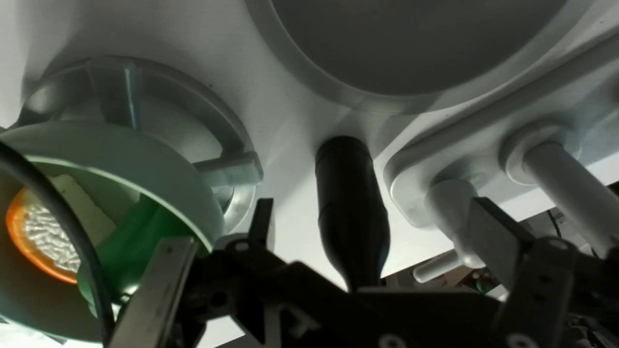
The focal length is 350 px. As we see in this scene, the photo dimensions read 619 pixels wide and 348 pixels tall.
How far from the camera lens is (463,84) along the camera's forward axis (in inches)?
6.81

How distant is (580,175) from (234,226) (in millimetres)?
181

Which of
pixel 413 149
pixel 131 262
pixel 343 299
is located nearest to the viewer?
pixel 343 299

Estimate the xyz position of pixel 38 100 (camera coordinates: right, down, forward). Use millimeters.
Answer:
(-133, -36, 174)

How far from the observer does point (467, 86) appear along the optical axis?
0.570 ft

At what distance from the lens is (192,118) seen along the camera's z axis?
17.8 cm

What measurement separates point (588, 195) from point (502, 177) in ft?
0.154

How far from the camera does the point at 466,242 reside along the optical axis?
0.161m

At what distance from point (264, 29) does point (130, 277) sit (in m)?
0.118

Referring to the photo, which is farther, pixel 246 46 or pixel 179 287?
pixel 246 46

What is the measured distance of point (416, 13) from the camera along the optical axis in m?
0.168

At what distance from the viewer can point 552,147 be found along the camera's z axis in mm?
168

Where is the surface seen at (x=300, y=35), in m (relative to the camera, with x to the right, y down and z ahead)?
(-0.004, -0.065, 0.165)

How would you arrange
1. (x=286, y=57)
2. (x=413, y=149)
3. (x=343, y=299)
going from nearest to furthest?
(x=343, y=299), (x=286, y=57), (x=413, y=149)

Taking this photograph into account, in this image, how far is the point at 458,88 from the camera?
174 mm

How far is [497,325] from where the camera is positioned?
74 mm

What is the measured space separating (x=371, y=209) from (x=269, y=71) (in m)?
0.084

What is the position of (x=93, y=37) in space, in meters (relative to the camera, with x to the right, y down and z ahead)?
(-0.101, -0.064, 0.167)

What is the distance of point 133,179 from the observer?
0.121 meters

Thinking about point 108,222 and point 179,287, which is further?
point 108,222

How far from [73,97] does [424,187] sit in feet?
0.601

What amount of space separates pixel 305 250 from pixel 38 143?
0.169 m

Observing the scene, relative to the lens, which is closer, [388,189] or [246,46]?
[246,46]
